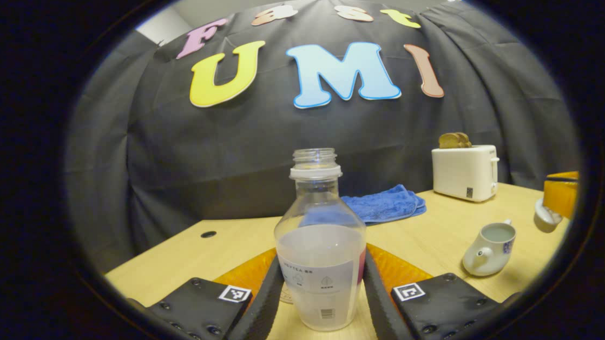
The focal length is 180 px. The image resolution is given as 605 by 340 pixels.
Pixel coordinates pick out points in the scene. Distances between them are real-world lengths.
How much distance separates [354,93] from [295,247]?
57.8cm

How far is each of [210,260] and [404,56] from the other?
41.16 inches

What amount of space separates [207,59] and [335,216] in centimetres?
89.1

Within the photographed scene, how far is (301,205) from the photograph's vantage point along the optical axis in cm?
11.0

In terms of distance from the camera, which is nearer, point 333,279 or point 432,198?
point 333,279

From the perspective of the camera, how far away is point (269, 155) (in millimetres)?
564

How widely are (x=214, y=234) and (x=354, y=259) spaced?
0.566m

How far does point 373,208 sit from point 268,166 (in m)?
0.361

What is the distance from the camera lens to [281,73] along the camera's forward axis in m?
0.534

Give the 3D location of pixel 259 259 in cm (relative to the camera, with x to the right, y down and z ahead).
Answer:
(-3.5, 7.7, 11.4)

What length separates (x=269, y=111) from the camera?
21.59 inches

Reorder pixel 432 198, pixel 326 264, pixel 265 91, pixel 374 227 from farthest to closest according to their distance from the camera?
1. pixel 265 91
2. pixel 432 198
3. pixel 374 227
4. pixel 326 264

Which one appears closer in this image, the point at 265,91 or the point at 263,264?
the point at 263,264

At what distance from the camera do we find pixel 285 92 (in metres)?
0.539

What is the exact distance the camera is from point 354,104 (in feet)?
1.715

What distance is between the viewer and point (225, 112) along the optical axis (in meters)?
0.559

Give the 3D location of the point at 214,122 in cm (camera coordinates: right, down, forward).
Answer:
(-33.4, -19.7, 56.5)

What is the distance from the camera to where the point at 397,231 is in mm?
332

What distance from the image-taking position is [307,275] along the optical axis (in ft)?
0.287

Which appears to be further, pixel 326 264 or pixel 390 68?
pixel 390 68

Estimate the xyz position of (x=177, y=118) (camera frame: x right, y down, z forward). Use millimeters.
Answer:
(-547, -248, 571)

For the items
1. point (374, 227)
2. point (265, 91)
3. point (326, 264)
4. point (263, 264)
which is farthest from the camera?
point (265, 91)

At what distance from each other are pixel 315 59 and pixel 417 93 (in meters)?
0.420
